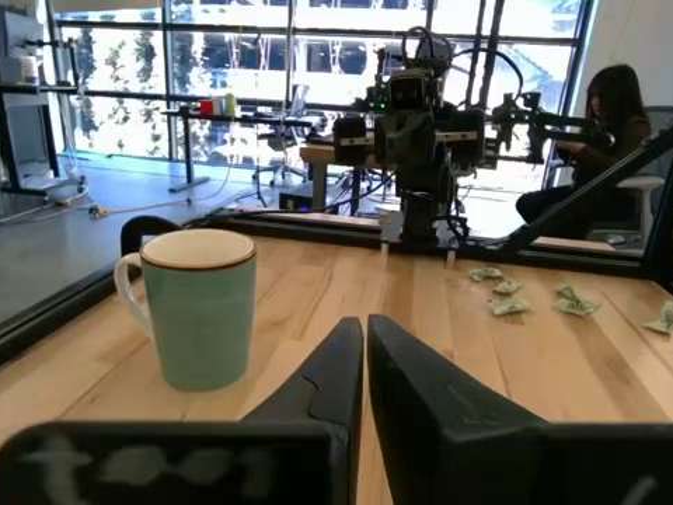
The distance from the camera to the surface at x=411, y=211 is 73.8 centimetres.
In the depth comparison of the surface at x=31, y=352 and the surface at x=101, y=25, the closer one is the surface at x=31, y=352.
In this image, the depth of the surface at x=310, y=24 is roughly 409.9 centimetres.
